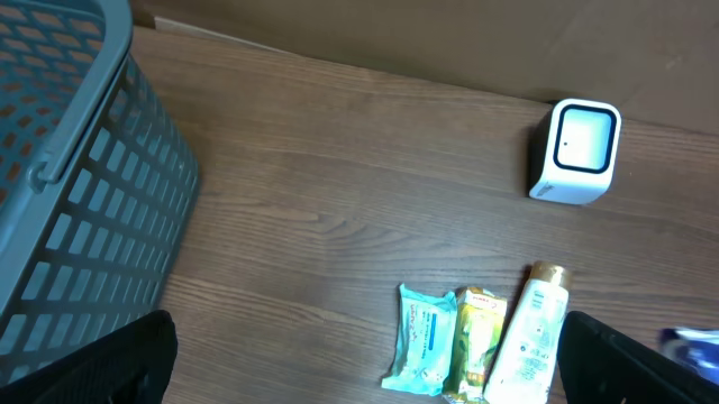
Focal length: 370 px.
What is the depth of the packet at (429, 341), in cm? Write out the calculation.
Real size ≈ 6.4 cm
Edges: (398, 337), (451, 345)
Size in pixels = √((451 - 398)² + (345 - 337)²) = 54 px
Depth = focal length × real size / size in pixels = 370 × 6.4 / 54 = 43.9 cm
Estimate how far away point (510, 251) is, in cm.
50.2
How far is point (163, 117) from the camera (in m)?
0.375
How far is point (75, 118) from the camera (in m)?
0.248
